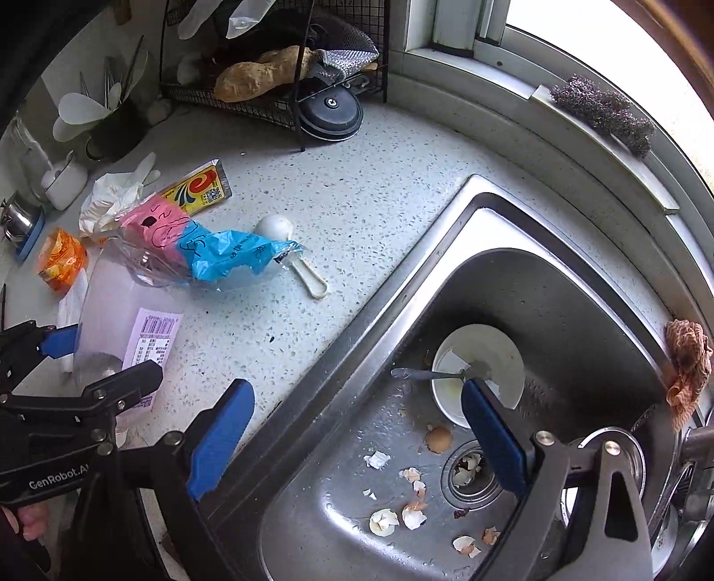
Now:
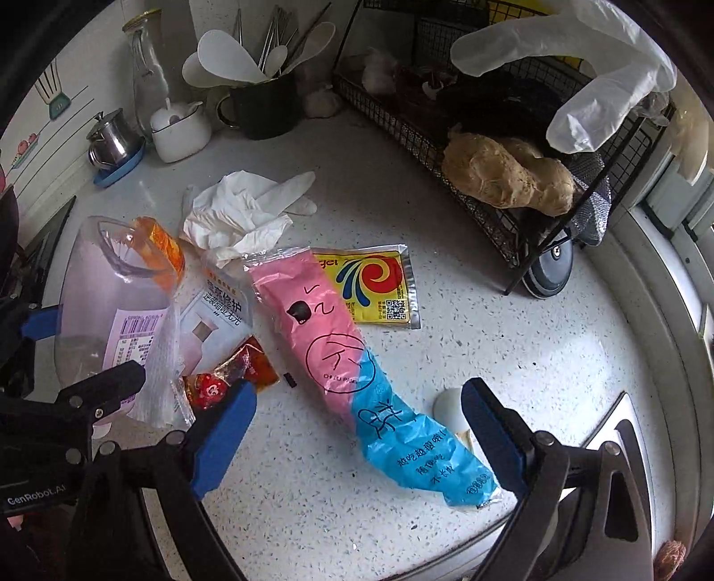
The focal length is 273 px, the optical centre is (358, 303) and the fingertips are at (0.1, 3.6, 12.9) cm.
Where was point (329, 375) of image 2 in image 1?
[163, 238]
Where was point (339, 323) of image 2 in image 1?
[174, 217]
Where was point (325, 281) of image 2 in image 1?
[165, 201]
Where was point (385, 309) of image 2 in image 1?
[206, 197]
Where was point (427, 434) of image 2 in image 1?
[237, 242]
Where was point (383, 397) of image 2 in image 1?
[200, 234]
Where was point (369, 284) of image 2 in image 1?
[194, 190]
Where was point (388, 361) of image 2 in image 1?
[214, 225]
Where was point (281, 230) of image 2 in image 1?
[136, 191]
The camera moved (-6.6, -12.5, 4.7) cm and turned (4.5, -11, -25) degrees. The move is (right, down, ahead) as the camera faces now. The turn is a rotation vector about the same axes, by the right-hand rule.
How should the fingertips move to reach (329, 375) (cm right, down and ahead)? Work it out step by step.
In image 1: (163, 238)
Lens distortion: too large to triangulate
Depth ≈ 14.6 cm
Right of the camera = (x - centre x) * depth / focal length = (329 - 358) * 14.6 / 273 = -1.6 cm
Down from the camera = (y - centre y) * depth / focal length = (375 - 303) * 14.6 / 273 = 3.9 cm
From the fingertips = (right, down, depth) - fingertips = (-1.6, 3.9, 14.6) - (0.1, 3.6, 12.9) = (-1.7, 0.3, 1.7) cm
Between the fingers? no
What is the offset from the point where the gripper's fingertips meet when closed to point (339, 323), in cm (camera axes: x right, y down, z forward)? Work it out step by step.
In image 1: (174, 217)
Lens distortion: too large to triangulate
Depth ≈ 17.1 cm
Right of the camera = (x - centre x) * depth / focal length = (339 - 358) * 17.1 / 273 = -1.2 cm
Down from the camera = (y - centre y) * depth / focal length = (323 - 303) * 17.1 / 273 = 1.3 cm
From the fingertips = (right, down, depth) - fingertips = (-1.2, 1.3, 17.1) - (0.1, 3.6, 12.9) = (-1.3, -2.3, 4.2) cm
Between the fingers? no
